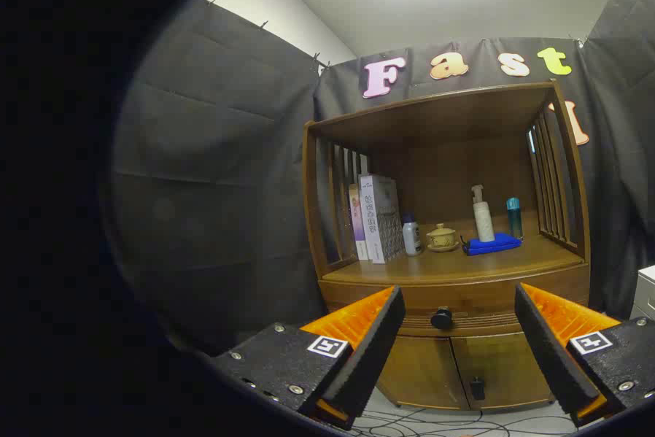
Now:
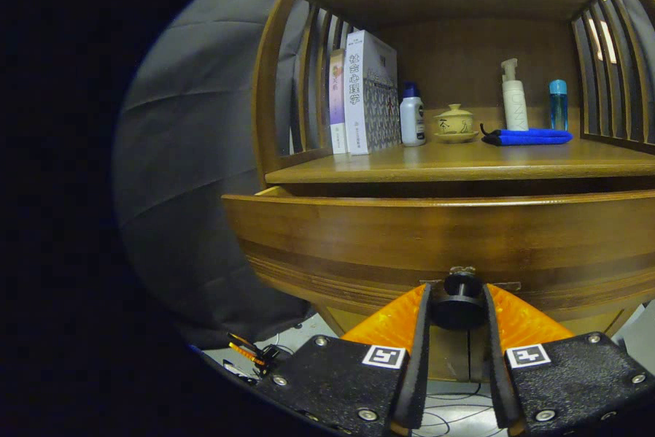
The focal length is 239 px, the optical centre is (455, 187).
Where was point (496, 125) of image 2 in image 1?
[473, 234]
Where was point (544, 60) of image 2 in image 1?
[505, 172]
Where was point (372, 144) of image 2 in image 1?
[386, 256]
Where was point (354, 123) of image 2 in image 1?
[374, 244]
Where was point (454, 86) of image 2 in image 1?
[440, 202]
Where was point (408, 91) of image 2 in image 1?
[407, 218]
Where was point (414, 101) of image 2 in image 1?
[412, 225]
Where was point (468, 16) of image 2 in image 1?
[446, 143]
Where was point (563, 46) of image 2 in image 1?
[520, 159]
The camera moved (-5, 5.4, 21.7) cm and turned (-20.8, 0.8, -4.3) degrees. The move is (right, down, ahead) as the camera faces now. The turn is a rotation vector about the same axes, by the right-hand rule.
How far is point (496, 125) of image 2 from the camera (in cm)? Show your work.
In image 1: (473, 234)
Lens distortion: too large to triangulate
Estimated depth ≈ 52.5 cm
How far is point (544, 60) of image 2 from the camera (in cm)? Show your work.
In image 1: (505, 172)
Lens distortion: too large to triangulate
Estimated depth ≈ 46.3 cm
